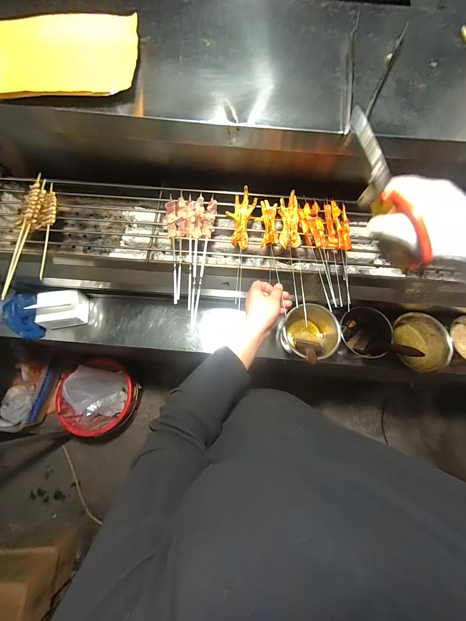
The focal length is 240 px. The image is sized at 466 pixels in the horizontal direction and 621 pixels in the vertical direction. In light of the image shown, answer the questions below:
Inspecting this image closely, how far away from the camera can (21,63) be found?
41.4cm

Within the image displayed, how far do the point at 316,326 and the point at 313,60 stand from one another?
581 mm

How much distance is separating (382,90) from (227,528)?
67.7 cm

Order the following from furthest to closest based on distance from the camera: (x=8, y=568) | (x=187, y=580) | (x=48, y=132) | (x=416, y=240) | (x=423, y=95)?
(x=8, y=568)
(x=48, y=132)
(x=423, y=95)
(x=416, y=240)
(x=187, y=580)

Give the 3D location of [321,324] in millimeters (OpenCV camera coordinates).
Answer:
(254, 41, 693)

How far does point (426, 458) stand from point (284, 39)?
1.944 meters

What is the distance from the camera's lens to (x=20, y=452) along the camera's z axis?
127.3 centimetres

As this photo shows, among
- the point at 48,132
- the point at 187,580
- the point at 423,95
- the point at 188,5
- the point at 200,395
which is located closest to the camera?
the point at 187,580

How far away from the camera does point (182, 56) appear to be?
46.1 centimetres

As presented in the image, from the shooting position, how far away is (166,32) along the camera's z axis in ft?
1.573

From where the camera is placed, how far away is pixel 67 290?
0.678 m

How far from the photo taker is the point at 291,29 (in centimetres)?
47.9

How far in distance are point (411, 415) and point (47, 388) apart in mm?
1950

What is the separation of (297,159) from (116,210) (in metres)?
0.499

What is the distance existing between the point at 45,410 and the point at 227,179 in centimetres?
128.3

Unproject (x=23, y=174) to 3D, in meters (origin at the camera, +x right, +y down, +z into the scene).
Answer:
(-0.604, -0.393, 0.695)

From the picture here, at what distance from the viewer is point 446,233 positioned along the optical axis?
28.1 cm

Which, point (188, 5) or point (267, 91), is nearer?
point (267, 91)

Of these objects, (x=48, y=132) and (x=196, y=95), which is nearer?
(x=196, y=95)

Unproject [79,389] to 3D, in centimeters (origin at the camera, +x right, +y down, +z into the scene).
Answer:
(-73.2, 37.9, 114.8)

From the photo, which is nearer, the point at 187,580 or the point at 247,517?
the point at 187,580

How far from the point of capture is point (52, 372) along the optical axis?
110.3 cm

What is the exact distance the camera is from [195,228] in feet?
1.792
